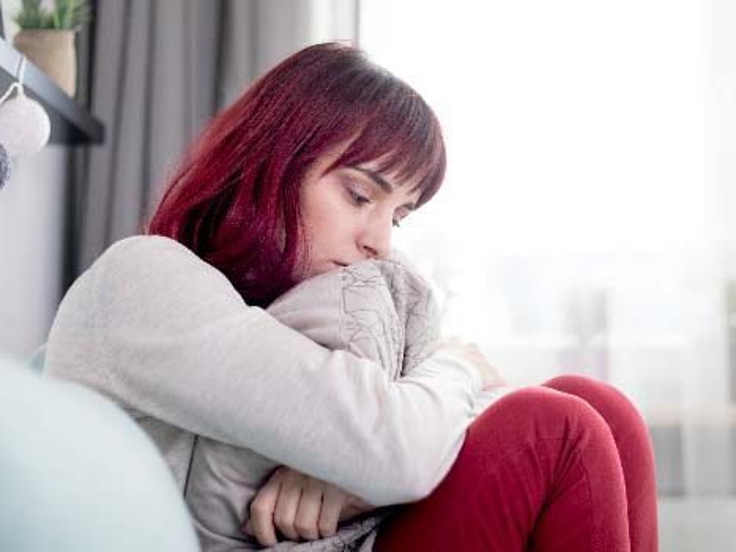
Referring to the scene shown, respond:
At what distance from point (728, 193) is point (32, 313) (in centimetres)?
165

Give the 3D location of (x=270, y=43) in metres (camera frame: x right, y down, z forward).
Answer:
(-0.24, -0.57, 2.41)

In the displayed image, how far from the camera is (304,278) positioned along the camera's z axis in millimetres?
1103

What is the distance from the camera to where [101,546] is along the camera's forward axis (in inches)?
18.4

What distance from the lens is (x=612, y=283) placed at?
93.6 inches

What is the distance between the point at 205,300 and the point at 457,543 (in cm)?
31

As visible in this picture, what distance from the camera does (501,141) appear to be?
243cm

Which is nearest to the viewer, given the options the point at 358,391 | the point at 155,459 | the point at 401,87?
the point at 155,459

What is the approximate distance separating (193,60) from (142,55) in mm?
122

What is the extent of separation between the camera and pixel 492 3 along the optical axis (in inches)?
97.0

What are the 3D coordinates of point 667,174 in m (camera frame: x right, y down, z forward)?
(0.75, -0.25, 2.40)

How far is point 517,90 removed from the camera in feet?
8.01

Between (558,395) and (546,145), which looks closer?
(558,395)

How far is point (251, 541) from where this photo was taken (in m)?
0.91

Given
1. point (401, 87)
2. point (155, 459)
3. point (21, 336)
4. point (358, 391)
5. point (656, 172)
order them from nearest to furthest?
point (155, 459) < point (358, 391) < point (401, 87) < point (21, 336) < point (656, 172)

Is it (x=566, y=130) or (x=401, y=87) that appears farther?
(x=566, y=130)

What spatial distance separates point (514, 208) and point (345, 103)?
1.37m

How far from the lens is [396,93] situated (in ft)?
3.70

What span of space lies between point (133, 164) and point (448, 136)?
30.4 inches

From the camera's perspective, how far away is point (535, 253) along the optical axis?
243 cm

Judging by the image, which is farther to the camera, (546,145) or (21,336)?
(546,145)

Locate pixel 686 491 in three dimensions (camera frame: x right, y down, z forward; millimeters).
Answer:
(762, 515, 2303)

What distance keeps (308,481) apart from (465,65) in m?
1.74
